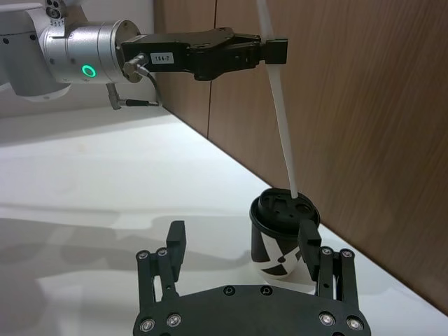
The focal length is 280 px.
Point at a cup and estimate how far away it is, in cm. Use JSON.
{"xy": [276, 213], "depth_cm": 33.9}
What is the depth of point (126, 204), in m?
0.501
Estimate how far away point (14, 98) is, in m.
0.787
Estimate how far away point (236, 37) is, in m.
0.247
